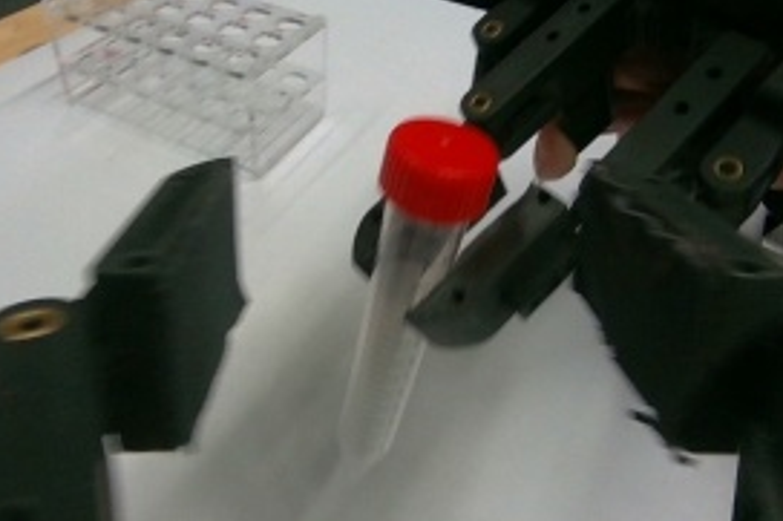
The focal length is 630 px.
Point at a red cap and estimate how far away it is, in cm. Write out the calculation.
Position in the image: (441, 156)
Edge pixels: (386, 158), (493, 184)
Size in the image = √((493 - 386)² + (184 - 158)²) = 110 px
Actual size ≈ 2.0 cm
Distance = focal length × actual size / size in the image = 630 × 2.0 / 110 = 11.5 cm
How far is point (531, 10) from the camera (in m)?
0.16
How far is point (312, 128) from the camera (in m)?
0.41
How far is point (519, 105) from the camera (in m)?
0.15
